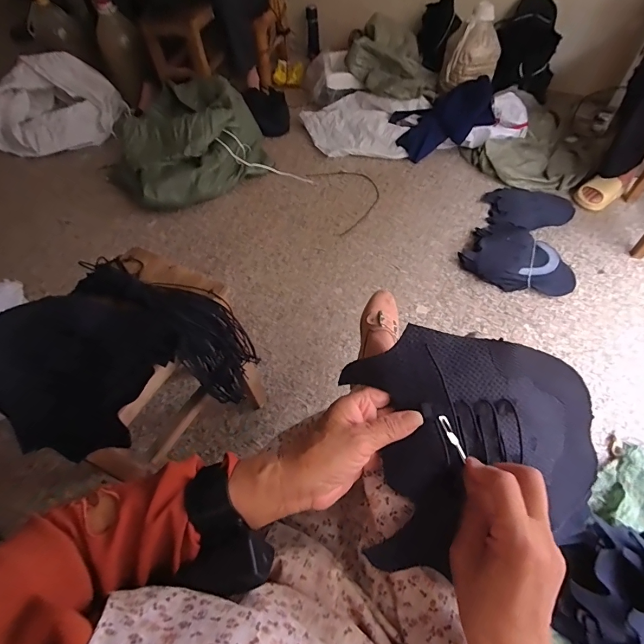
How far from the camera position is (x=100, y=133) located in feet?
4.84

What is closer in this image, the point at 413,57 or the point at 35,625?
the point at 35,625

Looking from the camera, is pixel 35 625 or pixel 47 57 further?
pixel 47 57

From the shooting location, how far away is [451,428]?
32.5 cm

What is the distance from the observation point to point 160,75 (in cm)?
145.8

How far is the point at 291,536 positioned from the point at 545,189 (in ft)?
4.57

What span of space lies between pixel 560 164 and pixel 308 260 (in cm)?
102.8

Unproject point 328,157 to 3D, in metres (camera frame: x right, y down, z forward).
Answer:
(0.026, -0.634, 1.453)

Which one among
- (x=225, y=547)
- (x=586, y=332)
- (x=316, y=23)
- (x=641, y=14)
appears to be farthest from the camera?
(x=316, y=23)

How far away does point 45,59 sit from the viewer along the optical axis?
138.3 centimetres

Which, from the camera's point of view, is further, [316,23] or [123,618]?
[316,23]

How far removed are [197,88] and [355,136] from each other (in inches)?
23.87

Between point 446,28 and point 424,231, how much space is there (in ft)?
3.52

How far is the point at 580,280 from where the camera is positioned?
3.647 ft

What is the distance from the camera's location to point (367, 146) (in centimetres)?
146.6

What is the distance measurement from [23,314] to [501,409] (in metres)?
0.64

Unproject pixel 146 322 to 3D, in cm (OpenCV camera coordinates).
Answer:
(-24.5, 0.0, 52.7)

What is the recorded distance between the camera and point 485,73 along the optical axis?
139.7 centimetres

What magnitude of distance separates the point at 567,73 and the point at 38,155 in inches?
89.17

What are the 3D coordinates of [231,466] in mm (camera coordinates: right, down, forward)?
(-74, 118, 307)

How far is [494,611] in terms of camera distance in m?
0.24

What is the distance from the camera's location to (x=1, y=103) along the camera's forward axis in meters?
1.32

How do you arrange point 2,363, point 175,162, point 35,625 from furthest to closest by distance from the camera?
point 175,162 → point 2,363 → point 35,625
